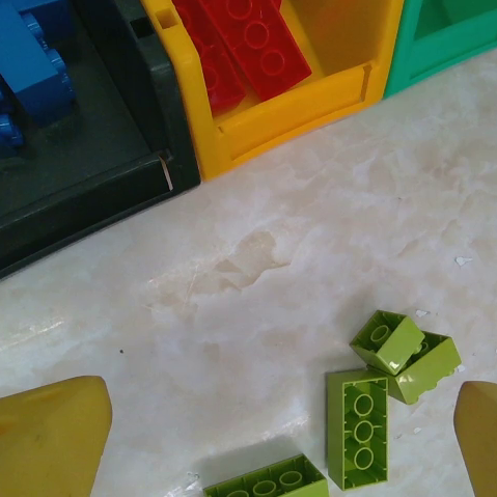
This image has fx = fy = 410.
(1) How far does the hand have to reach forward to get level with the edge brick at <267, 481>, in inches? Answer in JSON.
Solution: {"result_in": 3.1}
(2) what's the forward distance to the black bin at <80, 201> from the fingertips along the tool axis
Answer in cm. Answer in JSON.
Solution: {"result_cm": 9.7}
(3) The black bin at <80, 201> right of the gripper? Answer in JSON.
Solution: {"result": false}
